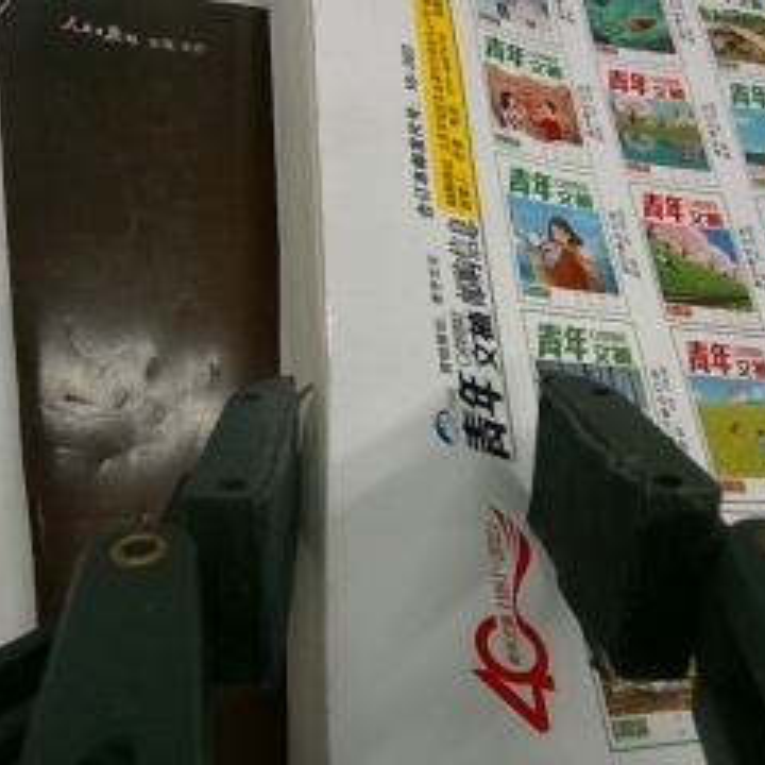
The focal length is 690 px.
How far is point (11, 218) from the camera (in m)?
0.13
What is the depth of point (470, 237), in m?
0.14
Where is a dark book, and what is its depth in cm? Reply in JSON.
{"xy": [132, 78], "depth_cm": 15.8}
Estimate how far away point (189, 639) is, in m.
0.06
